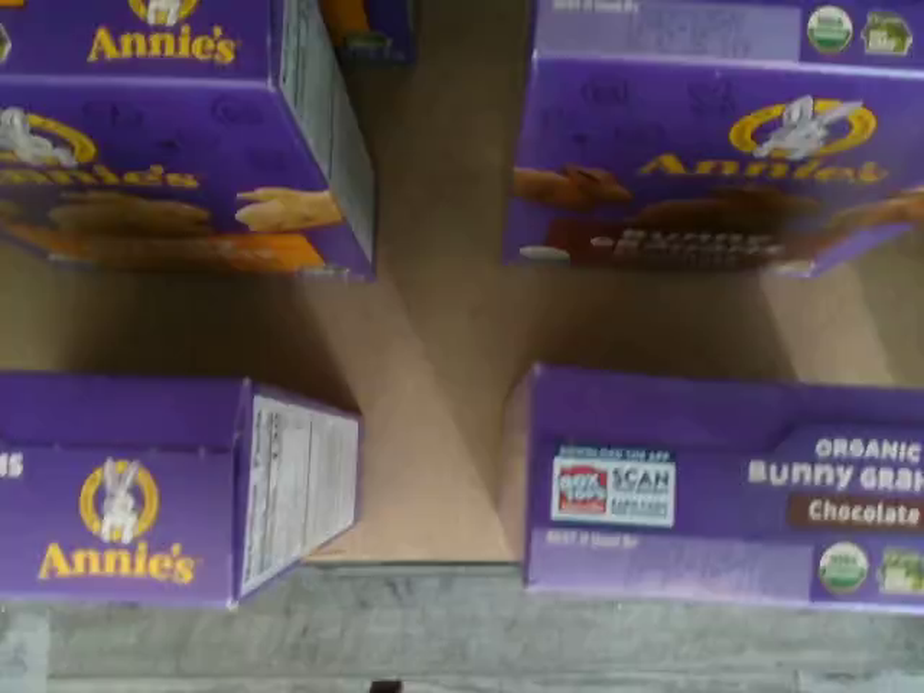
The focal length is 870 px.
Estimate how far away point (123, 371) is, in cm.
37.6
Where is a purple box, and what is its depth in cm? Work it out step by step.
Pixel: (165, 491)
Opposite edges: (174, 603), (181, 380)
Size in pixels = √((181 − 174)² + (603 − 380)²) = 223 px
Real size ≈ 4.5 cm
Distance = focal length × real size ÷ size in pixels = 870 × 4.5 ÷ 223 = 17.6 cm
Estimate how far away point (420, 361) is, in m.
0.382
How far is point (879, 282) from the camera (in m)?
0.383
